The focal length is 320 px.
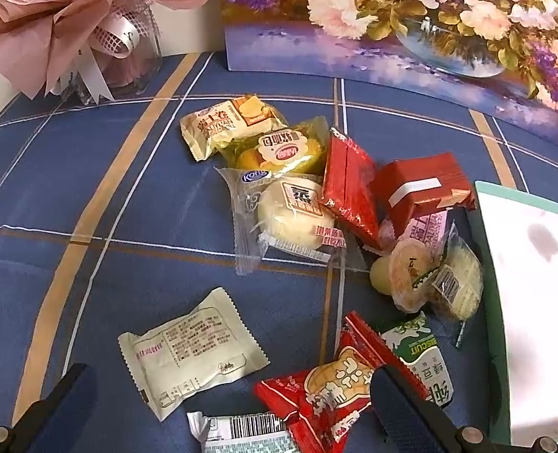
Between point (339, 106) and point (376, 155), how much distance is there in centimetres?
9.3

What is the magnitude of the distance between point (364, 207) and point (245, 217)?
9.1cm

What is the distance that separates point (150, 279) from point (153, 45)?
39.2 cm

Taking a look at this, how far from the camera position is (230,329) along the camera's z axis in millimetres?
207

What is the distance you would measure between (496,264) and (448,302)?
105 mm

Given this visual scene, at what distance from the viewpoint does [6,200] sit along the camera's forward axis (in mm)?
297

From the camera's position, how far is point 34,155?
13.52 inches

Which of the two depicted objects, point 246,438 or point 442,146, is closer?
point 246,438

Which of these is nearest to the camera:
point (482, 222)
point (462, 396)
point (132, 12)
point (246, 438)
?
point (246, 438)

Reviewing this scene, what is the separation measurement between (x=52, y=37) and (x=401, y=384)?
458mm

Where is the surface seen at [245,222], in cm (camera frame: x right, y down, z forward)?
(-2.3, -0.3, 21.6)

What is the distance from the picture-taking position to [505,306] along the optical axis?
0.727 ft

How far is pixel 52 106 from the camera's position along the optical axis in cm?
42.2

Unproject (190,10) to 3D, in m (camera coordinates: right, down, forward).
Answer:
(-0.123, -0.354, 0.419)

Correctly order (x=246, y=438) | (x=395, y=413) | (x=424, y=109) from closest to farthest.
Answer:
(x=395, y=413)
(x=246, y=438)
(x=424, y=109)

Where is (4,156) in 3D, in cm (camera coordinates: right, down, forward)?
(-41.0, -12.9, 35.3)

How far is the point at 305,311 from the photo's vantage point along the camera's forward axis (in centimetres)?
22.3

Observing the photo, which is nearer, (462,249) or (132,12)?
(462,249)

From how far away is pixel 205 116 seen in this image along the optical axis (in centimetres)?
29.5

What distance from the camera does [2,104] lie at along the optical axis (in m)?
0.465

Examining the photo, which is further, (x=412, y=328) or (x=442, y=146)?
(x=442, y=146)

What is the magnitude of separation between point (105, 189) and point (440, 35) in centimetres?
45.5

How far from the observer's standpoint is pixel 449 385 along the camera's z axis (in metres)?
0.168
